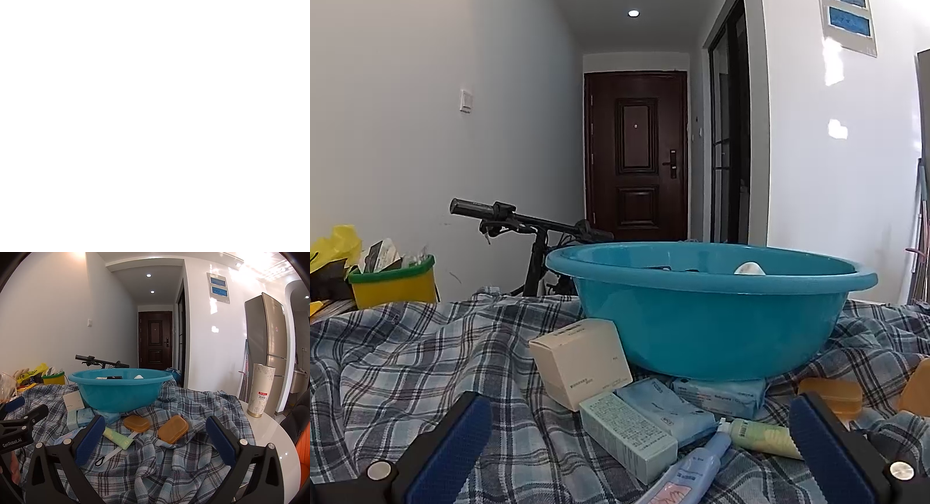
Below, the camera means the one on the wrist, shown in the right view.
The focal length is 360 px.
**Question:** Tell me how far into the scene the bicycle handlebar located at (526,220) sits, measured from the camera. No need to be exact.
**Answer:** Close to 835 millimetres.

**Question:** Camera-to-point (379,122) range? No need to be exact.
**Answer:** Somewhere near 774 millimetres.

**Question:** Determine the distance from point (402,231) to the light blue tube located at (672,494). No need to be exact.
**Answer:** It's about 1030 millimetres.

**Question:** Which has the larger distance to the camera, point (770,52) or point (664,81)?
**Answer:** I'd go with point (664,81).

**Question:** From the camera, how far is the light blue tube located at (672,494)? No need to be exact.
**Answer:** It's roughly 176 millimetres from the lens.

